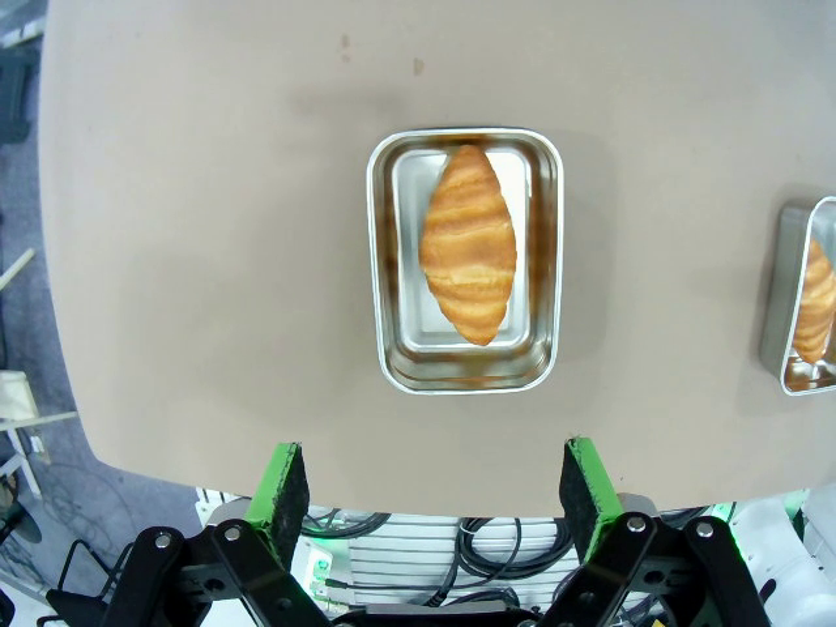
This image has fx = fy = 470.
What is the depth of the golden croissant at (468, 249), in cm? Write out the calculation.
Physical span ≈ 12.4 cm
Endpoints: (454, 326), (486, 157)
Span in the image = √((486 - 454)² + (326 - 157)²) = 172 px
Distance from the camera = focal length · physical span / span in the image = 470 · 12.4 / 172 = 33.9 cm
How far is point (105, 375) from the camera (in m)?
0.416
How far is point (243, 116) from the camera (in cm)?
32.9
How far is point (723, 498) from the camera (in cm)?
44.5
